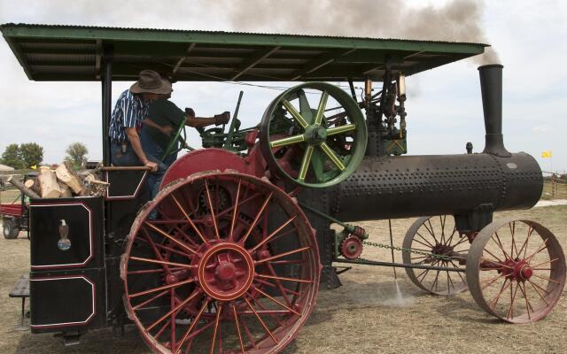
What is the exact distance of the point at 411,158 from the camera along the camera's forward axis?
18.5 feet

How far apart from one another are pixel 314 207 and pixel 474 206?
192 centimetres

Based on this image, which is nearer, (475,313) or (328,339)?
(328,339)

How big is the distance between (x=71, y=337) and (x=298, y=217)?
6.17 ft

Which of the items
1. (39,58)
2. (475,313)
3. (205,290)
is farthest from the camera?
(475,313)

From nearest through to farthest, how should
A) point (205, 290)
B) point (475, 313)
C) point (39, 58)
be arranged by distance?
point (205, 290), point (39, 58), point (475, 313)

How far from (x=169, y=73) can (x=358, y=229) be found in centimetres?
239

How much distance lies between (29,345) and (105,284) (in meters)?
1.42

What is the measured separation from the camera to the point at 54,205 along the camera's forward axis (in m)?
3.91

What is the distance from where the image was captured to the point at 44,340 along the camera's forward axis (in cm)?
506

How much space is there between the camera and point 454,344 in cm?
463

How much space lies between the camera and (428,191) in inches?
221

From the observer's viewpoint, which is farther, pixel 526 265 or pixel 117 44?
pixel 526 265

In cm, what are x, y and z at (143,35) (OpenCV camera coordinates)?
(-105, -105, 415)

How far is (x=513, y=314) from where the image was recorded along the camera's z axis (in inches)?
221

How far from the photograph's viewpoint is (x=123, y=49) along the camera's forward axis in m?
4.52

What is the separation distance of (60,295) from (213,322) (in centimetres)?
112

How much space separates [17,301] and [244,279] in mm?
4054

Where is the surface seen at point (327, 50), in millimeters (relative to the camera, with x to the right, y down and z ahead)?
(392, -1137, 4969)

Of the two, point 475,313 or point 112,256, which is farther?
point 475,313

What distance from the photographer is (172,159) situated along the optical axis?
16.0ft

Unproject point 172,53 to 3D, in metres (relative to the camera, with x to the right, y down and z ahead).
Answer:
(-0.93, -1.04, 4.66)

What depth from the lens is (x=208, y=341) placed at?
4.99 metres
